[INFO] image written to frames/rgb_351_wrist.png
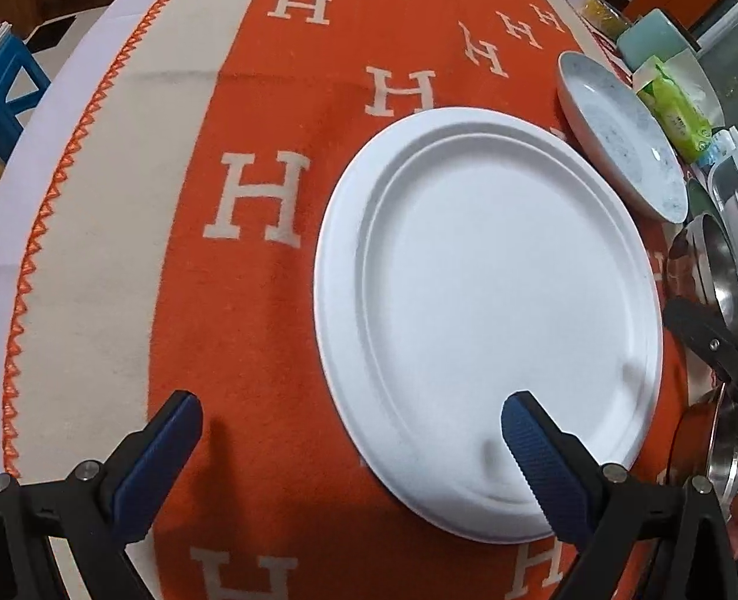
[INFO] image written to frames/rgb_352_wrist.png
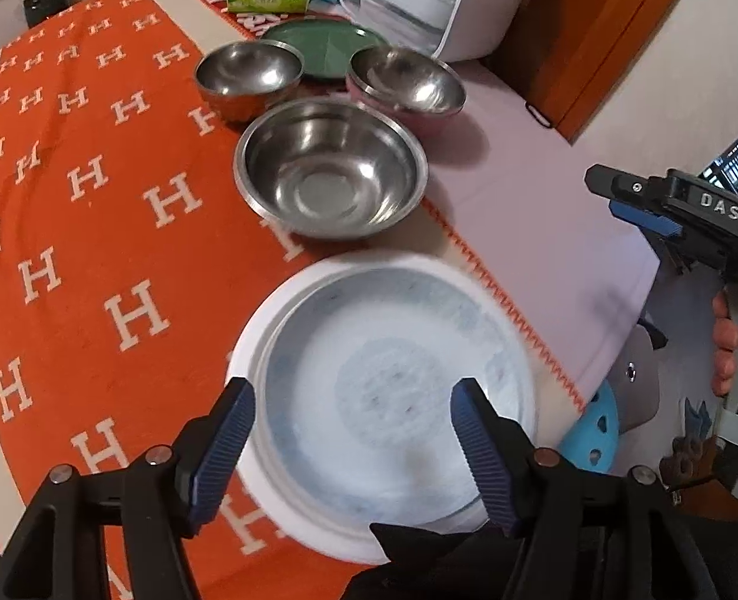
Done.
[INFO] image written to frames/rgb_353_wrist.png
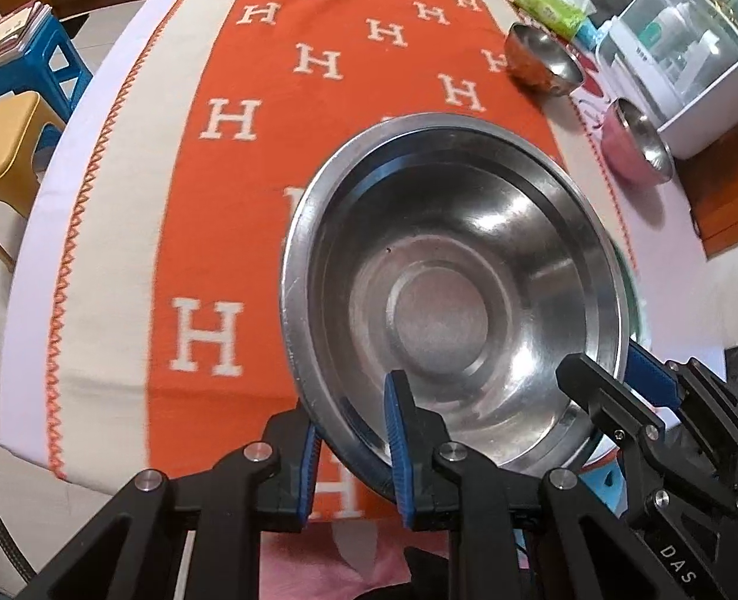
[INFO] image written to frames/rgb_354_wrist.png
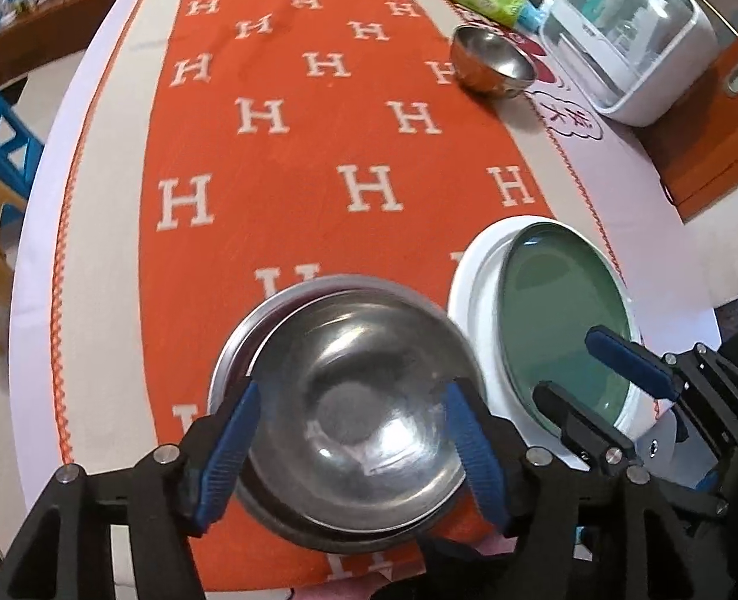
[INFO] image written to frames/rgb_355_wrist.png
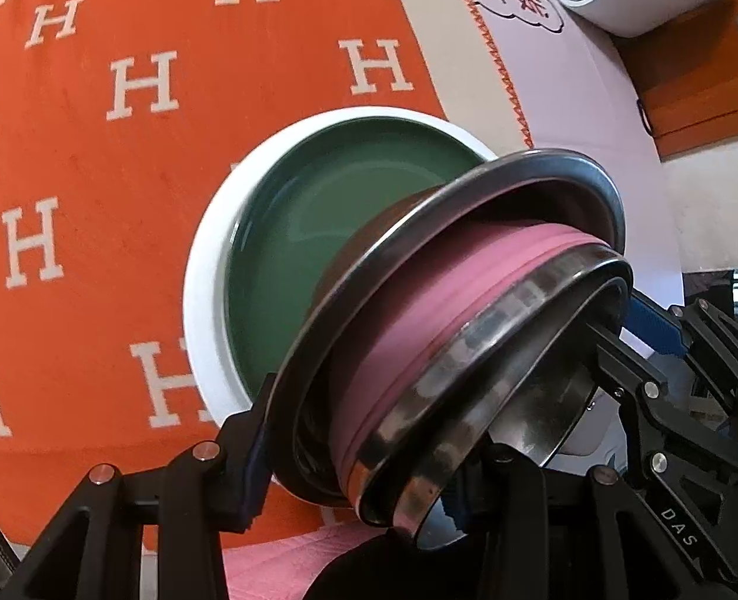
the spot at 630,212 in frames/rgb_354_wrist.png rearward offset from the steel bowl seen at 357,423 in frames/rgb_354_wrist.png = 21.7 centimetres
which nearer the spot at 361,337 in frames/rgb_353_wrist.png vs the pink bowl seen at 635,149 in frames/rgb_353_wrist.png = The spot at 361,337 in frames/rgb_353_wrist.png
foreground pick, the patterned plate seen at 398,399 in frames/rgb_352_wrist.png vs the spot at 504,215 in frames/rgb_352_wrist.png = The patterned plate seen at 398,399 in frames/rgb_352_wrist.png
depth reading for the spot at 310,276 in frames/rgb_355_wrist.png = 15.7 centimetres
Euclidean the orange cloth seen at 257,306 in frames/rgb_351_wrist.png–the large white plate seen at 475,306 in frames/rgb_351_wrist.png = 9.4 centimetres
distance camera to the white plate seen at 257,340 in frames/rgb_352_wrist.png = 23.6 centimetres
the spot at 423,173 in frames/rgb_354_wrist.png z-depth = 30.9 centimetres
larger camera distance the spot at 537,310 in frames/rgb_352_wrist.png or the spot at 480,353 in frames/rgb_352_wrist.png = The spot at 537,310 in frames/rgb_352_wrist.png
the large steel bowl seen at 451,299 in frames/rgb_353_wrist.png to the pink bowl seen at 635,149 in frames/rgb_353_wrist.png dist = 35.6 centimetres
